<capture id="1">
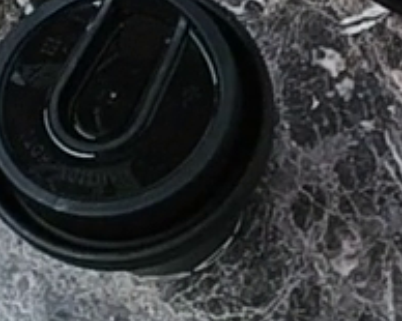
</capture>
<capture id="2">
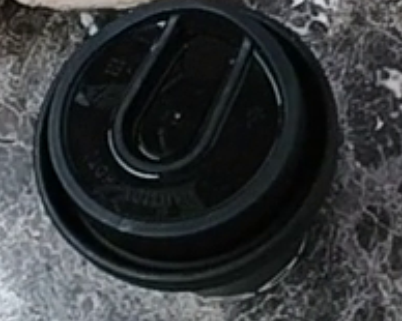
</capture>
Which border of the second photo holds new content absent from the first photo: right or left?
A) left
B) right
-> A)
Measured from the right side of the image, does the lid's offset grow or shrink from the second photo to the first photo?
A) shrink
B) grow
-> B)
